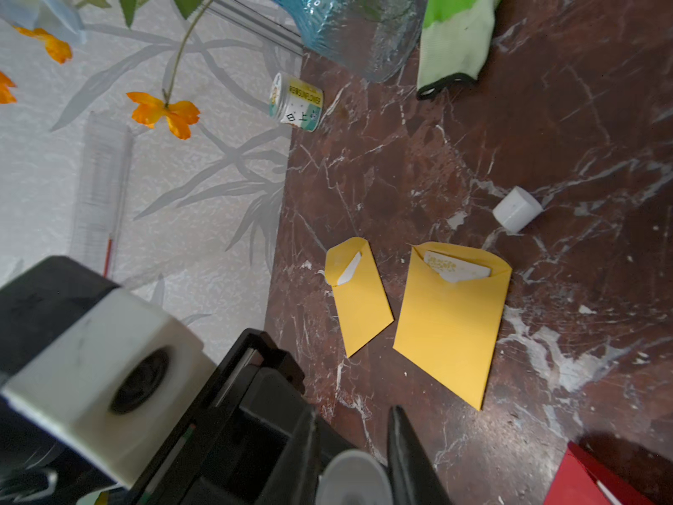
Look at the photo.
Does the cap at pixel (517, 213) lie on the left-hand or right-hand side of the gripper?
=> Pretty sure it's right.
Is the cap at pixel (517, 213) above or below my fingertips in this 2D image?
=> In the 2D image, the cap at pixel (517, 213) is above the fingertips.
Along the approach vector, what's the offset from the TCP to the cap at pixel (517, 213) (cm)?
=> 13.1 centimeters forward.
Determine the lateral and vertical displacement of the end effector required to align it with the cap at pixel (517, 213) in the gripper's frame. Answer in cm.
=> It's 11.6 centimeters right and 2.2 centimeters up.
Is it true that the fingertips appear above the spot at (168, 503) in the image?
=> Yes.
